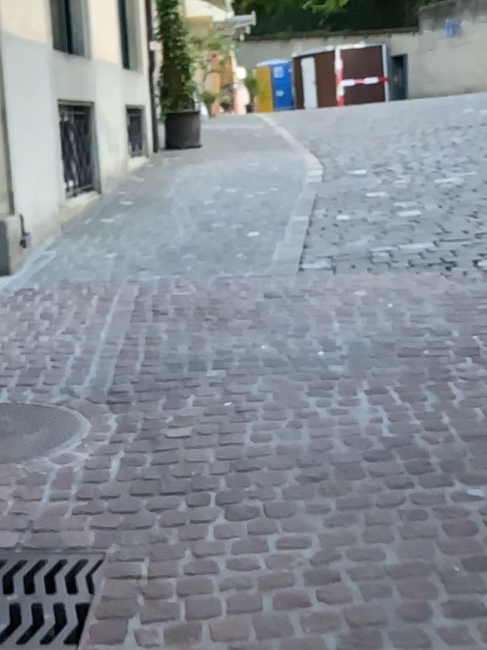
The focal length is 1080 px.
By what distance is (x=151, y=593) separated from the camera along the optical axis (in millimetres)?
2702

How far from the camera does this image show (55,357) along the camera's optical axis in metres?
4.77

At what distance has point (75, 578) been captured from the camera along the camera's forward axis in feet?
9.20

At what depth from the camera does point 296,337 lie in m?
4.87

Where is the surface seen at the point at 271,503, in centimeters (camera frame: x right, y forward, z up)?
(8, 319, -51)

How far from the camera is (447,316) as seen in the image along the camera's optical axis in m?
4.95

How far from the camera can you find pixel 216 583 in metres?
2.73

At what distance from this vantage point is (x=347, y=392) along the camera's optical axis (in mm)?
4098

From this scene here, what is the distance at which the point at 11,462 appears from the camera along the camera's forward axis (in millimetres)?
3617

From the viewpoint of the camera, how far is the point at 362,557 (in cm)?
279
